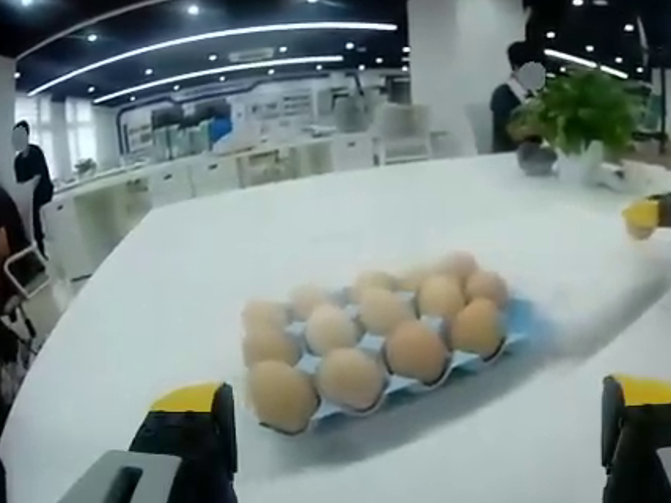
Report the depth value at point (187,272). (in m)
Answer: ~0.498 m
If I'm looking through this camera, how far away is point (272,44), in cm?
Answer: ~468.7 cm
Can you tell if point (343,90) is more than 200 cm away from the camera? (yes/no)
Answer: Yes
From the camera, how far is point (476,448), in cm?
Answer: ~17.3 cm
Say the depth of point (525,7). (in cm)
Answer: ~282.1 cm
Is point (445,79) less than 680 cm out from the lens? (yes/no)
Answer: Yes
